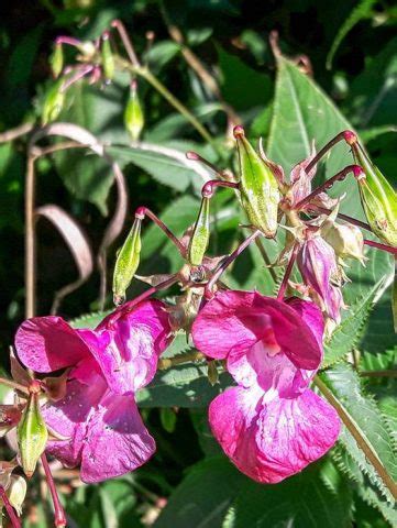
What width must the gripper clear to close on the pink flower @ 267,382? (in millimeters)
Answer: ~21 millimeters
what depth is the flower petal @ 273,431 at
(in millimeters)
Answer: ~267 millimeters
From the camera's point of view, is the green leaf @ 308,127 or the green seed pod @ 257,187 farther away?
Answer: the green leaf
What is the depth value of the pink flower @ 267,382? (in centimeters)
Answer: ~27.6 centimeters
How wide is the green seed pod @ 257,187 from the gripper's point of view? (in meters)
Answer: ~0.007 meters
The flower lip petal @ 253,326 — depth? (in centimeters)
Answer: ~27.3 centimeters
